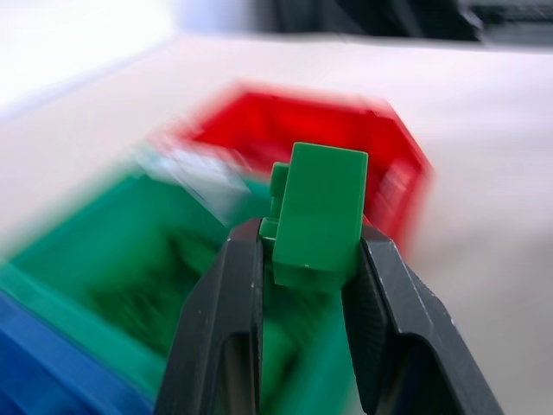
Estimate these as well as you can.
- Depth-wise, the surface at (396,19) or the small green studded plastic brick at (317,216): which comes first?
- the small green studded plastic brick at (317,216)
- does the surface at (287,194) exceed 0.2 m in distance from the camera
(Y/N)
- N
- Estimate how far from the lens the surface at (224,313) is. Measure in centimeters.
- 6.1 cm
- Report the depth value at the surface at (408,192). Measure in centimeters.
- 24.4 cm
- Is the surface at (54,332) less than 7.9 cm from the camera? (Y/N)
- N
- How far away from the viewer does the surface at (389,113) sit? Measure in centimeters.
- 27.1 cm
